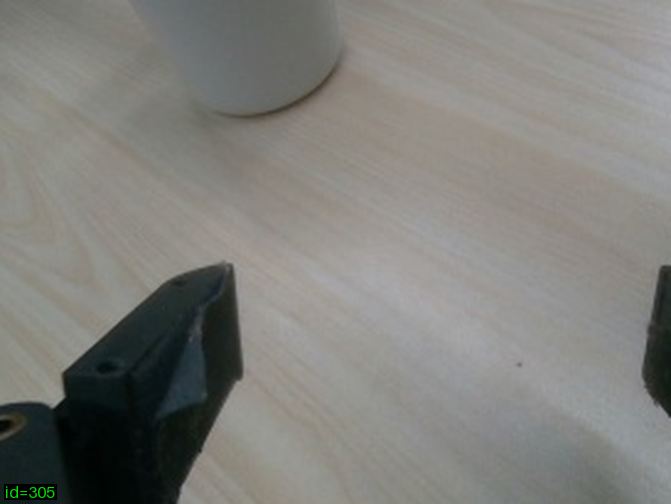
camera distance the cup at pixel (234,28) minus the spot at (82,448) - 120 millimetres
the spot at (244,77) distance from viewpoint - 206 millimetres
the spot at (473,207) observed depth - 174 millimetres
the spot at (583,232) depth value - 158 millimetres
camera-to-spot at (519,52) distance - 209 millimetres
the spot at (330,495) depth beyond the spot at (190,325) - 56 millimetres
